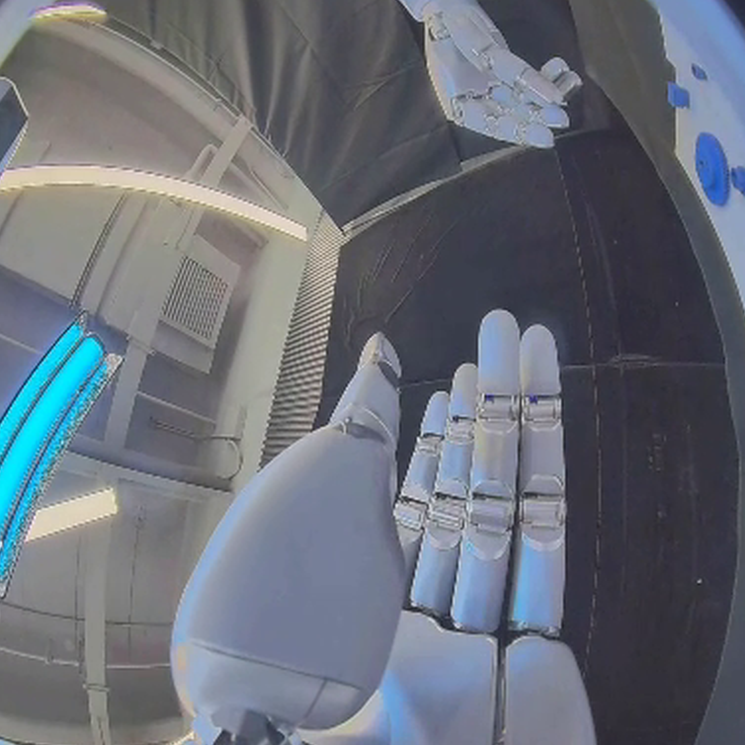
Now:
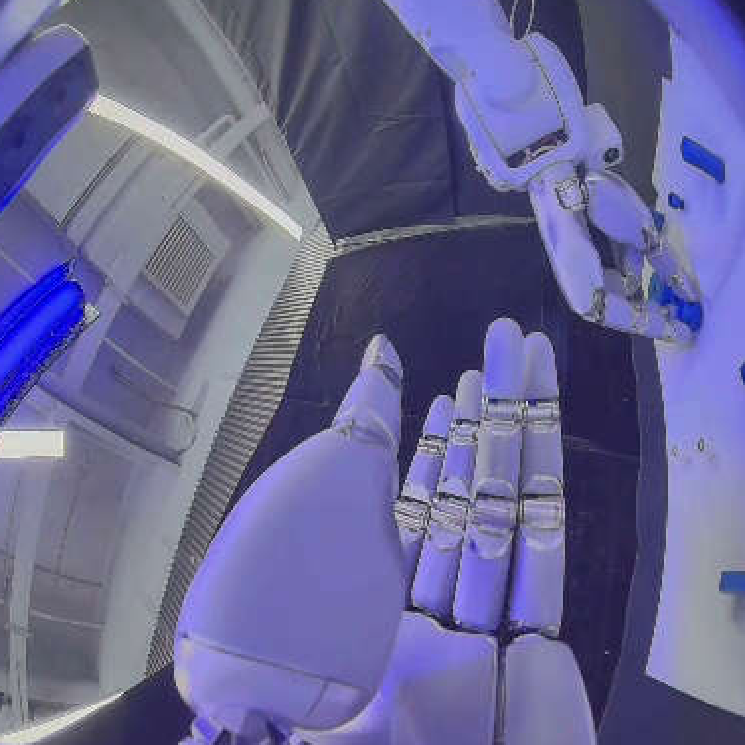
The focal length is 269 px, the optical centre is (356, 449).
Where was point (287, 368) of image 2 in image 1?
[320, 368]
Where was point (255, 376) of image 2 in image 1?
[290, 385]
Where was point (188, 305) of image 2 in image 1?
[212, 337]
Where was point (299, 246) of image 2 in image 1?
[307, 245]
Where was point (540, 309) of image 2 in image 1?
[572, 226]
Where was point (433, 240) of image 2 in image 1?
[443, 193]
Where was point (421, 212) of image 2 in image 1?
[424, 169]
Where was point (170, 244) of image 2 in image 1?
[182, 284]
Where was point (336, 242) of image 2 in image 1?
[344, 227]
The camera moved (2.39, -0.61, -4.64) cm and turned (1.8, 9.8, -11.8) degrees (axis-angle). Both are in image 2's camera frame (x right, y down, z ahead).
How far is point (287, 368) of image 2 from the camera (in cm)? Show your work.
In image 1: (320, 368)
Lens distortion: too large to triangulate
Depth by eye: about 130.0 cm
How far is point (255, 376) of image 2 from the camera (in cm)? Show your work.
In image 1: (290, 385)
Lens distortion: too large to triangulate
Depth by eye: about 143.4 cm
